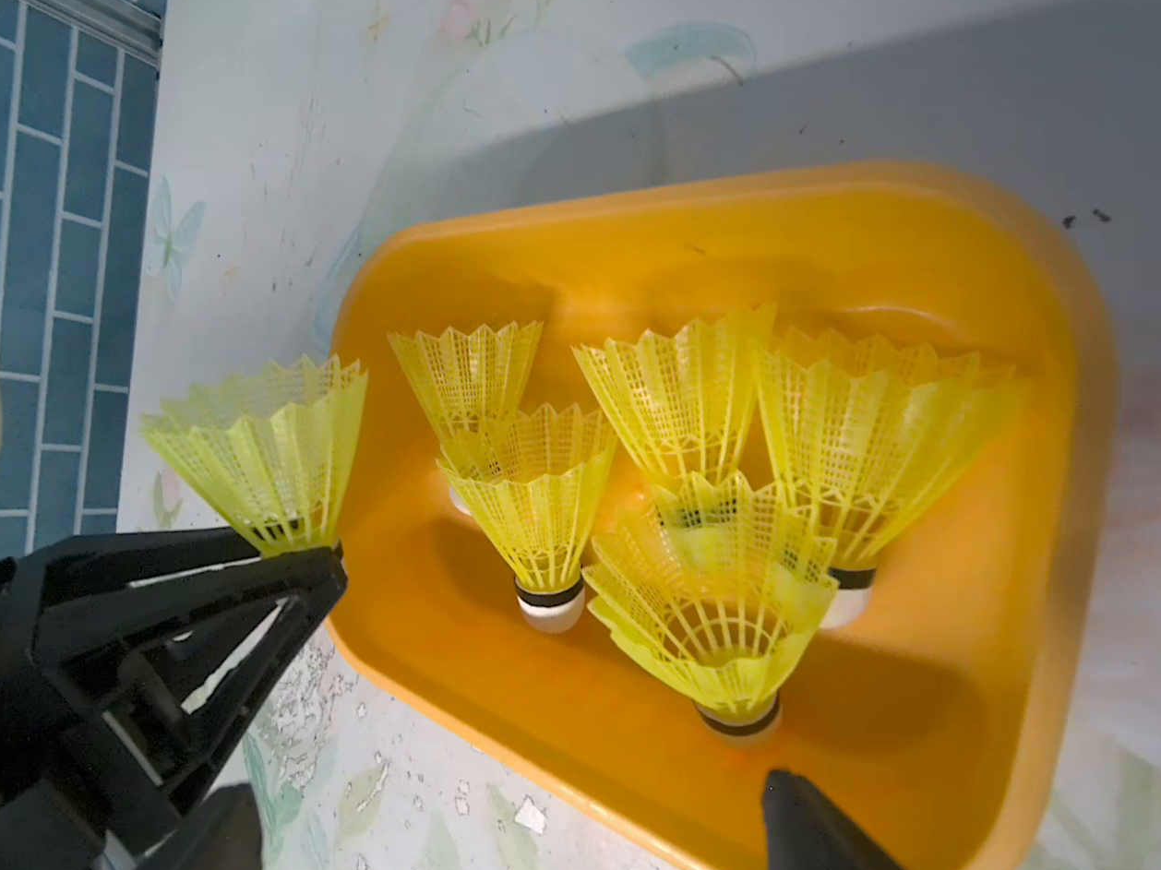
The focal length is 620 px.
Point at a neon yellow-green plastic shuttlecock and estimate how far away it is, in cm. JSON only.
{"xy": [672, 387], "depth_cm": 19.0}
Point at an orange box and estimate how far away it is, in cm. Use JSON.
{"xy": [924, 701], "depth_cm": 18.2}
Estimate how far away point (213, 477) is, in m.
0.175
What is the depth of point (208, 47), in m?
0.529
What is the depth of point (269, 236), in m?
0.448
